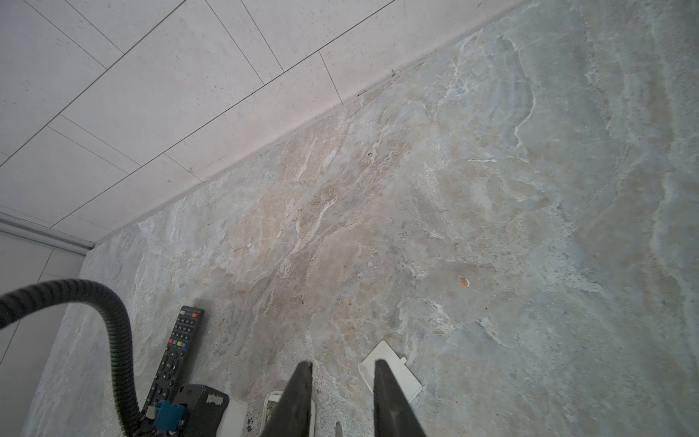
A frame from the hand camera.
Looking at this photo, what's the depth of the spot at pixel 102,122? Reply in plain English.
The spot at pixel 102,122 has a depth from the camera of 40.2 centimeters.
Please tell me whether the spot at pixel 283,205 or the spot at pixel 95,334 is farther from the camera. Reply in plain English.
In this photo, of the spot at pixel 283,205 and the spot at pixel 95,334, the more distant one is the spot at pixel 95,334.
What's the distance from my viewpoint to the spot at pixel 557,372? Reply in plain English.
The spot at pixel 557,372 appears at a camera distance of 18.0 centimeters.
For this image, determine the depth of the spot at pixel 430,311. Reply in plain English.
Along the camera's viewing axis, the spot at pixel 430,311 is 23.1 centimeters out.
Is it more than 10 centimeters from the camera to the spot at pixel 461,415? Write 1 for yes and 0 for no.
1
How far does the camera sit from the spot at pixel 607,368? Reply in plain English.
The distance between the lens and the spot at pixel 607,368 is 17.0 centimeters.
